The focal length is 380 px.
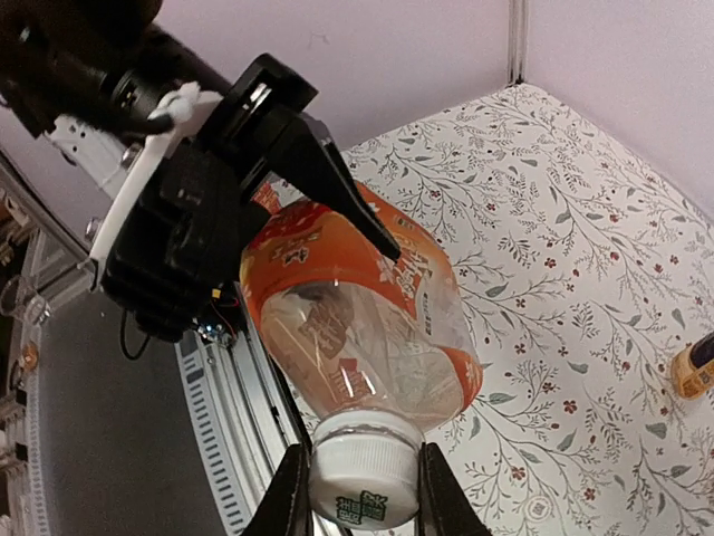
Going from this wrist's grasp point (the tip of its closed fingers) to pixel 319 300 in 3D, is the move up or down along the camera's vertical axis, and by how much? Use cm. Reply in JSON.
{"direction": "up", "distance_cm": 4.1}

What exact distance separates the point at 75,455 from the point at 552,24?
1.154 meters

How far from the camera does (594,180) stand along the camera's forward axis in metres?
0.542

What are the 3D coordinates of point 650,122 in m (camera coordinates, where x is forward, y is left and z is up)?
(0.507, -0.523, 0.256)

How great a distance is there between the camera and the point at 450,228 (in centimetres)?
53.9

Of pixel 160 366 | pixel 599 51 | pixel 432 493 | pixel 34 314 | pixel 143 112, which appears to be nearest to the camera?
pixel 432 493

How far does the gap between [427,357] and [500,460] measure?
31.1cm

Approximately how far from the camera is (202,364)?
48.1cm

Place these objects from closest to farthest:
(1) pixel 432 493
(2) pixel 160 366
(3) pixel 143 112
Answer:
(1) pixel 432 493
(3) pixel 143 112
(2) pixel 160 366

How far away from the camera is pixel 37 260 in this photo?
726 millimetres

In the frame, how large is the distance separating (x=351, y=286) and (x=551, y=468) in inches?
14.26

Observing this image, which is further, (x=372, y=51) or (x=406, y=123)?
(x=406, y=123)

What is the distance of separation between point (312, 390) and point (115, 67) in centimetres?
14.8

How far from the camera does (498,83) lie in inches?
30.98

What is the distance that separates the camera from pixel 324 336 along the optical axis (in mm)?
116

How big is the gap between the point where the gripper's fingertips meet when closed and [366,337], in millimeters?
38

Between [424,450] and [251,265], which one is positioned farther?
[251,265]

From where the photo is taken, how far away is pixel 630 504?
0.923 feet

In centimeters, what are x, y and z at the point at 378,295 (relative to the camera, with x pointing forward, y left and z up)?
(12.5, -0.7, -1.0)

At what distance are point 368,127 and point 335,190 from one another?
0.650m

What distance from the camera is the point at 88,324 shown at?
56.4 centimetres

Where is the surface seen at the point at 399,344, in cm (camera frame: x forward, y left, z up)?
(12.2, -1.3, -2.6)

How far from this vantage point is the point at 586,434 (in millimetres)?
341

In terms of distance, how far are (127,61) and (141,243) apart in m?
0.106

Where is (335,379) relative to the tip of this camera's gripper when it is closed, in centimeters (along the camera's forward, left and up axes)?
(1.8, 0.8, 1.8)

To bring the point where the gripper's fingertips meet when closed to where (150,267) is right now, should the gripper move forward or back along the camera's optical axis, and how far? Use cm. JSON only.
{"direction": "back", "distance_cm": 2.3}

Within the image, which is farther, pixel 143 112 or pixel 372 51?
pixel 372 51
